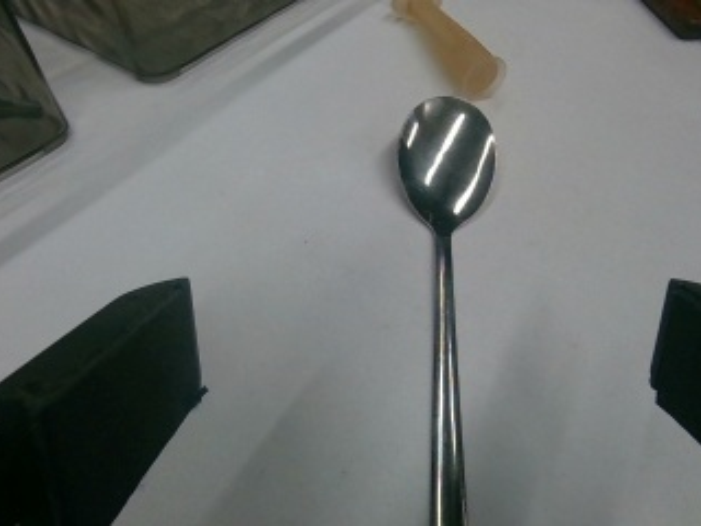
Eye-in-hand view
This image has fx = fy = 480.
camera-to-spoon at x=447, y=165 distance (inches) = 6.6
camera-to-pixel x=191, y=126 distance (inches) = 7.5
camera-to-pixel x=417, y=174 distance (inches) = 6.6
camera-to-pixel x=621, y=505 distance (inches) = 4.5
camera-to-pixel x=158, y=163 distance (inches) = 7.0
